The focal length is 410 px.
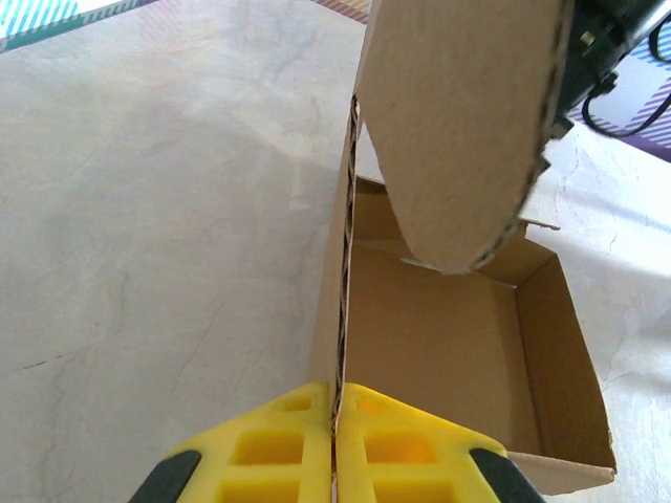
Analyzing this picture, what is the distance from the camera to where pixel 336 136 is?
1.345ft

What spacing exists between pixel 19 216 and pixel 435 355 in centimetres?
29.2

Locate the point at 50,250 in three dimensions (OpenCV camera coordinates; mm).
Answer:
(-179, -1, 261)

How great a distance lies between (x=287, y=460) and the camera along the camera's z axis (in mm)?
73

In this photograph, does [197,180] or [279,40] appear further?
[279,40]

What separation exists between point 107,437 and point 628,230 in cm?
49.2

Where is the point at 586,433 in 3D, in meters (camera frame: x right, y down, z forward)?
(0.136, 0.095, 0.215)

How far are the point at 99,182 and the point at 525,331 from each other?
332 mm

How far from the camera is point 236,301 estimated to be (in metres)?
0.269

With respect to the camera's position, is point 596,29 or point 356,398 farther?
point 596,29

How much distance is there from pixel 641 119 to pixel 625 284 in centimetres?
37.5

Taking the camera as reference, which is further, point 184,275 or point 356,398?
point 184,275

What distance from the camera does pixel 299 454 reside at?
2.76 inches

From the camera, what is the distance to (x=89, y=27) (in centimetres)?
43.3

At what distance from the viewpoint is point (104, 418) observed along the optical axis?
0.209 metres

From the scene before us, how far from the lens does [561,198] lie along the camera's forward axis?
1.423 feet

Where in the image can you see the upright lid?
(461,126)

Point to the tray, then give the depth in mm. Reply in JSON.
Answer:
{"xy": [440, 335], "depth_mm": 283}

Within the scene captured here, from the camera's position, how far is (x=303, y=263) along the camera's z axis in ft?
0.989
